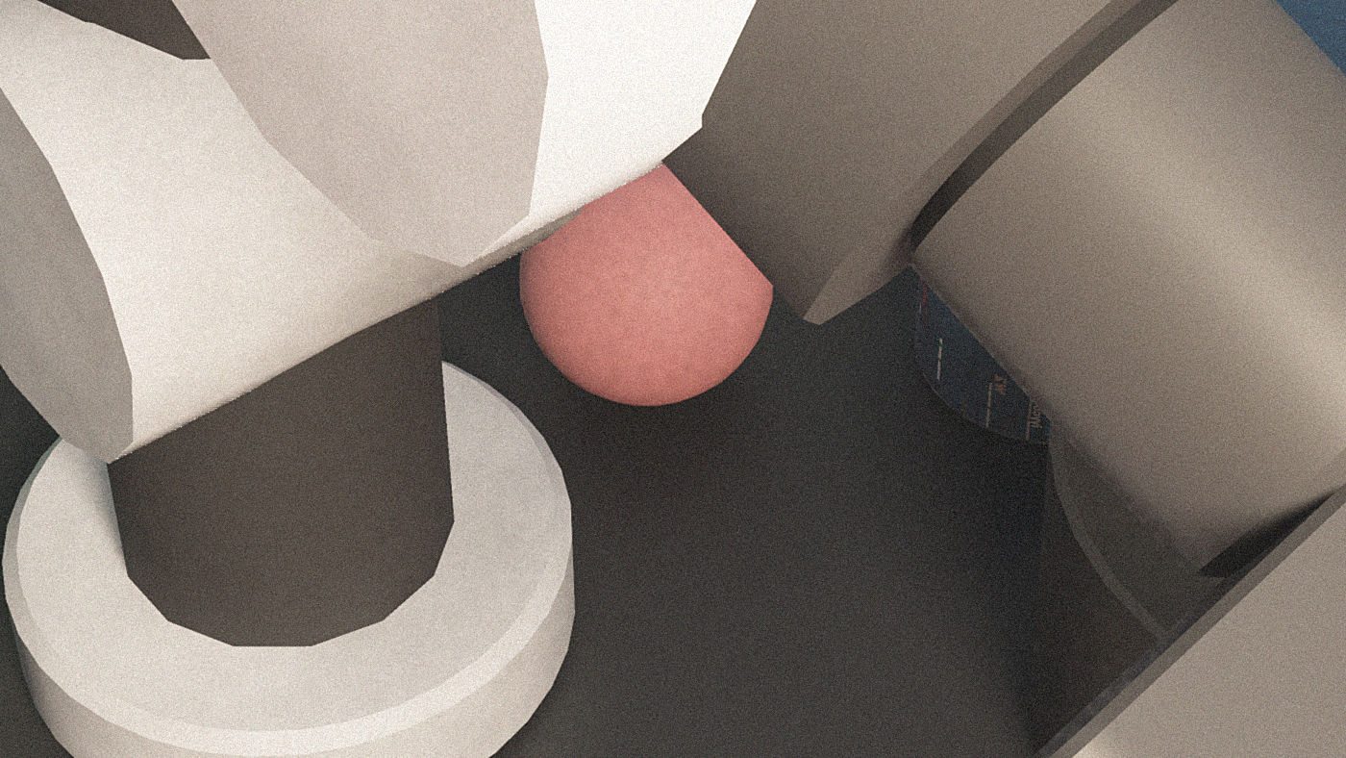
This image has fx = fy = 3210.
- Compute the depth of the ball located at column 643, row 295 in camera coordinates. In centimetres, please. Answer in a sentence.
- The ball located at column 643, row 295 sits 80.8cm from the camera.
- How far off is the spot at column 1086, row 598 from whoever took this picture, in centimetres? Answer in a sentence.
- The camera is separated from the spot at column 1086, row 598 by 69.6cm.
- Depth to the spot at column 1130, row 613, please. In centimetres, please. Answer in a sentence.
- The estimated depth of the spot at column 1130, row 613 from the camera is 67.8cm.
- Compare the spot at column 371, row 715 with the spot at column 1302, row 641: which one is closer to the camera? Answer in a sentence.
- Of the spot at column 371, row 715 and the spot at column 1302, row 641, nearest the camera position is the spot at column 1302, row 641.
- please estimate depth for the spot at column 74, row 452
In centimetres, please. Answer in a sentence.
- The distance from the camera to the spot at column 74, row 452 comes out to 79.5cm.
